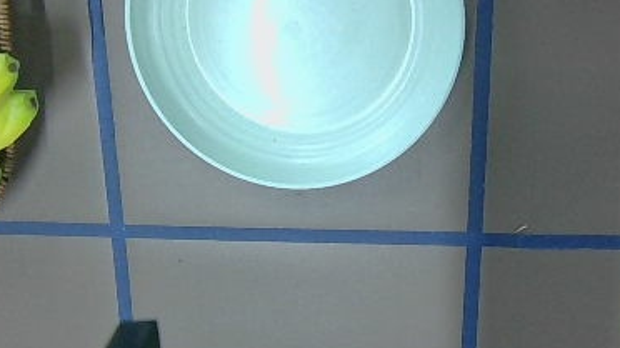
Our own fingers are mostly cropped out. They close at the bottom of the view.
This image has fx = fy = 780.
| the plate at column 297, row 12 left/right of gripper | left |
| gripper line to the plate at column 297, row 12, vertical (wrist cam) | 0.05 meters up |
| gripper advance to level with the plate at column 297, row 12 | 0.33 meters |
